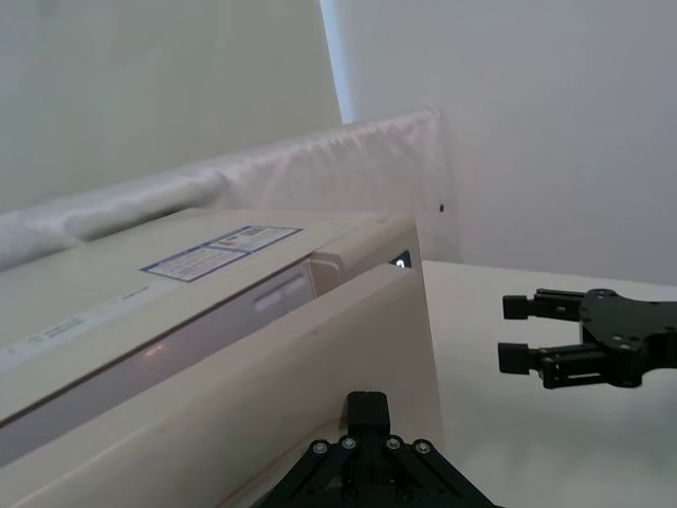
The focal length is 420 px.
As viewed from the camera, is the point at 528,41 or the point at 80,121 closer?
the point at 80,121

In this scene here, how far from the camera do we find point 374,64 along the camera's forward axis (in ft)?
2.909

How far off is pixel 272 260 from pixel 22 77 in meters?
0.427

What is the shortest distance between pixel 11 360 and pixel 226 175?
14.15 inches

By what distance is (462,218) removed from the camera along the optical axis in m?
0.922

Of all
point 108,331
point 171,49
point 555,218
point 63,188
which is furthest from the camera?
point 555,218

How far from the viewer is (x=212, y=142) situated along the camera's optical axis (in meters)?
0.662

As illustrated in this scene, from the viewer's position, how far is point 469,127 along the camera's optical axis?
83.9 centimetres

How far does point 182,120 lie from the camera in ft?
2.014

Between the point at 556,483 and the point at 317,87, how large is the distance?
78.5 centimetres

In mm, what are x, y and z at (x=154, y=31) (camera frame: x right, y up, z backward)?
(-258, 308, -573)

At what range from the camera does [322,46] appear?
872 millimetres

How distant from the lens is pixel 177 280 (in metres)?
0.237

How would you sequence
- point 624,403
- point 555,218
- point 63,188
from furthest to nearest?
point 555,218
point 63,188
point 624,403

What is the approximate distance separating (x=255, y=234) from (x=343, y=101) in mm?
718

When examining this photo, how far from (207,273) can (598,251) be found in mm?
800

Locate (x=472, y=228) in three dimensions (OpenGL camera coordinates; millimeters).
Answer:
(284, 57, -916)

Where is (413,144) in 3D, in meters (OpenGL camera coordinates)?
(0.139, 0.216, -0.825)

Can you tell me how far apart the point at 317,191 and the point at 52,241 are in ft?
1.165

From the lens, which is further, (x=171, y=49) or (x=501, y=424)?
(x=171, y=49)

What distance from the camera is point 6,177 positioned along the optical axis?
17.61 inches

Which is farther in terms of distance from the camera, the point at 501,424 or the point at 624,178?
the point at 624,178

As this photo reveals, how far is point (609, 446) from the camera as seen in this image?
0.369m
